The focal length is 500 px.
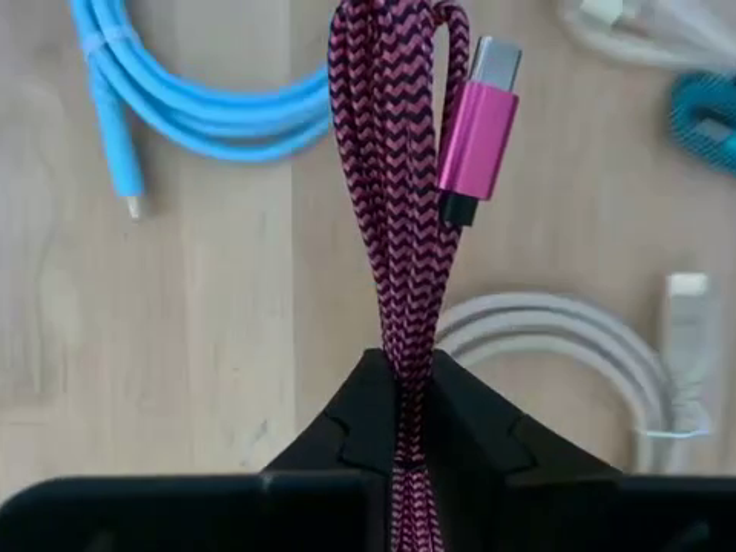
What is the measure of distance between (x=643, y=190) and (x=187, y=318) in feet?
0.650

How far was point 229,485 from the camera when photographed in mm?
35

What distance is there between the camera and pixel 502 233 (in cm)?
20.7

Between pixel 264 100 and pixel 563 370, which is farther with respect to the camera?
pixel 563 370

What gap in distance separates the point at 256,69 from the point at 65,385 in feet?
0.532

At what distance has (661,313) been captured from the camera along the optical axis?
7.87 inches

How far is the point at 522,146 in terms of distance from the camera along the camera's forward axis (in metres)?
0.202

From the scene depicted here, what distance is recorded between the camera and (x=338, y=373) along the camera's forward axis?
0.709 ft

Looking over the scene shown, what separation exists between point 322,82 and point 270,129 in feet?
0.089

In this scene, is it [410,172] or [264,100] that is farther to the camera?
[264,100]

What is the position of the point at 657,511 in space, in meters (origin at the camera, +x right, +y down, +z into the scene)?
(0.021, 0.017, 0.036)

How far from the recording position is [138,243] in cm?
20.9

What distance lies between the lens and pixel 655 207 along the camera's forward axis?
205 millimetres

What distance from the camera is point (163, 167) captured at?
0.204 m

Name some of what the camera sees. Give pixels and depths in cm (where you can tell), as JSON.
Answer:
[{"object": "pink plug", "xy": [477, 135], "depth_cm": 8.5}, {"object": "bundled pink braided USB cable", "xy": [396, 184]}]

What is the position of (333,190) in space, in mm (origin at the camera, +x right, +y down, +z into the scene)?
(-14, -35, 205)

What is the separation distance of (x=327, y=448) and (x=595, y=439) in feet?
0.634

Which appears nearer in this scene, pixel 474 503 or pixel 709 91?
pixel 474 503
